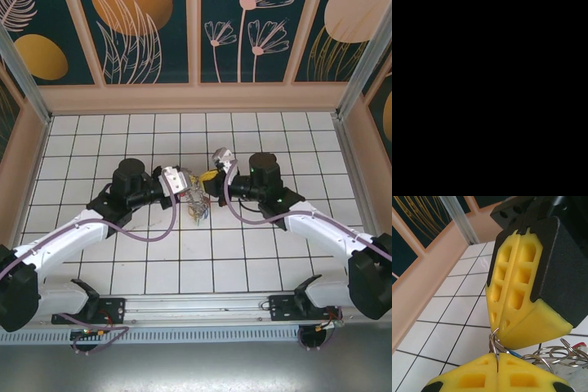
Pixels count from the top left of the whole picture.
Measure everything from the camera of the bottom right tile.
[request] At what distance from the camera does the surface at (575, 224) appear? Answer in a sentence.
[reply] The range from the camera to the surface at (575, 224) is 9.6 centimetres.
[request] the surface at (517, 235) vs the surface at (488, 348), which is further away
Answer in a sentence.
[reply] Between the surface at (488, 348) and the surface at (517, 235), the one that lies farther from the camera is the surface at (488, 348).
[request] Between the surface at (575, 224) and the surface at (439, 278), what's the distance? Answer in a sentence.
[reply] Between the surface at (575, 224) and the surface at (439, 278), the distance is 64.8 centimetres.
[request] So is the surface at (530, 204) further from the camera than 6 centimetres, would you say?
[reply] Yes.
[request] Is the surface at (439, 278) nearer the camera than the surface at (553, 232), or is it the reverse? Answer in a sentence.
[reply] Between the surface at (439, 278) and the surface at (553, 232), the one that comes first in depth is the surface at (553, 232).
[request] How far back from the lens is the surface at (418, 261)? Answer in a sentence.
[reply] The distance between the camera and the surface at (418, 261) comes out to 62.5 centimetres.
